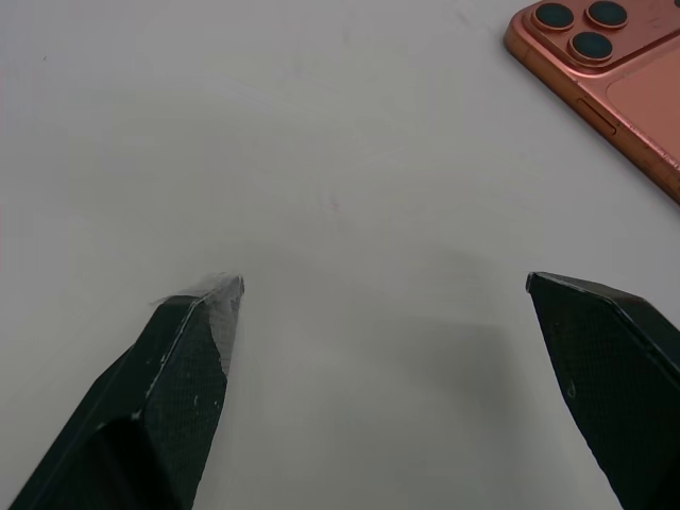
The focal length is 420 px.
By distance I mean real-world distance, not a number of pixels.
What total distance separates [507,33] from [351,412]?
5.82 inches

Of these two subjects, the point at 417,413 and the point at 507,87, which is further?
the point at 507,87

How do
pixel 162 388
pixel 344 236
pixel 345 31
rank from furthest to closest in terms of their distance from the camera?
pixel 345 31
pixel 344 236
pixel 162 388

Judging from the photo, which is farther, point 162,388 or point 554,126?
point 554,126

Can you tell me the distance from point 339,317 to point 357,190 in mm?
41

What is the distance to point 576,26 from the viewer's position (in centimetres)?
15.0

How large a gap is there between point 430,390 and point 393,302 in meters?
0.025

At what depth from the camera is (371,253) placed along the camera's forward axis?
0.398 feet

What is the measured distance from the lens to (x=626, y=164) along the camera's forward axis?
0.455ft

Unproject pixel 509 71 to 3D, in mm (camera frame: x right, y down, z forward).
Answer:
(64, -70, 157)

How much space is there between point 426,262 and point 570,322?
1.72 inches

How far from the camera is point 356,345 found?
109 millimetres

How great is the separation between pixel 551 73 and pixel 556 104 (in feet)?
0.036

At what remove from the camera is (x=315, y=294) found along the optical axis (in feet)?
0.380

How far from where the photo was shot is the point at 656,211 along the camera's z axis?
0.424 ft

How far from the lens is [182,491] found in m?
0.064

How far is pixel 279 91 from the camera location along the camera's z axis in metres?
0.149

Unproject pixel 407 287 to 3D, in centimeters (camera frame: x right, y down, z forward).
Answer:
(1.9, 0.8, 11.6)

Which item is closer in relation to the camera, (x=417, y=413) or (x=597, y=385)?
(x=597, y=385)

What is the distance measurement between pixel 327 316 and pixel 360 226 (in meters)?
0.029

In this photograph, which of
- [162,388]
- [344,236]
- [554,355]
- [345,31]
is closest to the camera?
[162,388]

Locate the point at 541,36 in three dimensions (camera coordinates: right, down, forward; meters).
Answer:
(0.072, -0.079, 0.148)

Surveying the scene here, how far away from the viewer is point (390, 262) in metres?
0.120
